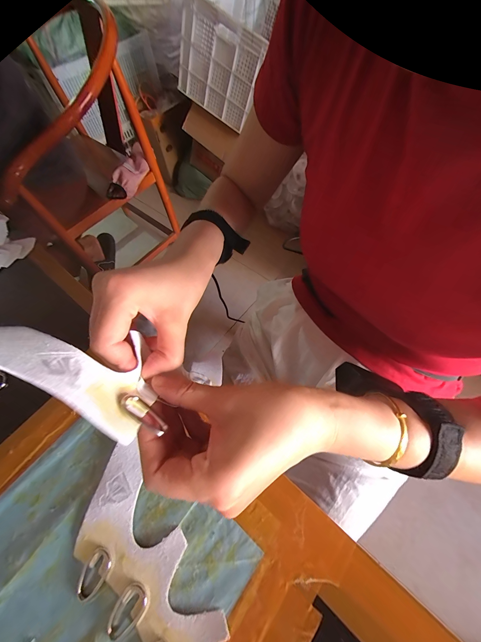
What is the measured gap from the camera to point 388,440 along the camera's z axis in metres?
0.18

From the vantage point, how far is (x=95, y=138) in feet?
3.99

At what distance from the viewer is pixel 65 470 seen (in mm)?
232

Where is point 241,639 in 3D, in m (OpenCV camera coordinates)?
(0.000, 0.223, 0.184)

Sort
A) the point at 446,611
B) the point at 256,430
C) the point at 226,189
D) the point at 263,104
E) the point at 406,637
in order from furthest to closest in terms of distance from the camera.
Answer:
the point at 446,611, the point at 226,189, the point at 263,104, the point at 406,637, the point at 256,430

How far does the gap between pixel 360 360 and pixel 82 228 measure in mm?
901

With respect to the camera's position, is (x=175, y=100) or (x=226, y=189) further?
(x=175, y=100)

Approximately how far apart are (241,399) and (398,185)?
176 millimetres

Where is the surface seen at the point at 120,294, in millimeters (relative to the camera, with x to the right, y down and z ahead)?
(-79, -18, 159)

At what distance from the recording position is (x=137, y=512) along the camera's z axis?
0.711 ft

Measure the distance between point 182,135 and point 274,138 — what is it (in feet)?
5.22

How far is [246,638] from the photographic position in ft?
0.60

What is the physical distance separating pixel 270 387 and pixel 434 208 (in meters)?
0.15

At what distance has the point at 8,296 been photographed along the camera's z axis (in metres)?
0.39

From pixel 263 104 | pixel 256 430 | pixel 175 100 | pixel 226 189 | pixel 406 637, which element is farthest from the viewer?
pixel 175 100

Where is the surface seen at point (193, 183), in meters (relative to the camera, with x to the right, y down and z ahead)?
(-0.293, -0.854, 1.484)

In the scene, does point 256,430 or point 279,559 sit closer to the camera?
point 256,430

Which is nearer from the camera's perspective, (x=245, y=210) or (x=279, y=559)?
(x=279, y=559)

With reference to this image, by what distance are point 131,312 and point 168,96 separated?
184.1cm

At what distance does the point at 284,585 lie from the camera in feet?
0.64

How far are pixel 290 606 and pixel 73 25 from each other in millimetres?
1788

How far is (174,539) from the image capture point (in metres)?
0.21

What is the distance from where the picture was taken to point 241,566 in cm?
20.0
